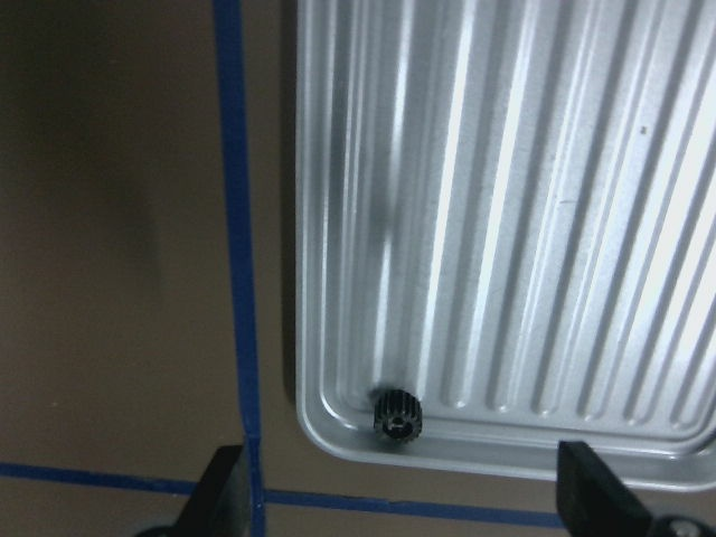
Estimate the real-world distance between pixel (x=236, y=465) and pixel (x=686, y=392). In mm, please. 193 millimeters
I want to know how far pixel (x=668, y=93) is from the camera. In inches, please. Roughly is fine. 7 inches
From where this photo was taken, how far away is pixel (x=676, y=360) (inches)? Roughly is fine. 9 inches
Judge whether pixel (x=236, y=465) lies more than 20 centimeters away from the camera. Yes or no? no
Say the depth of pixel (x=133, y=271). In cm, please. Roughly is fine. 22 centimeters
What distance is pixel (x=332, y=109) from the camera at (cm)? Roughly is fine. 19 centimeters
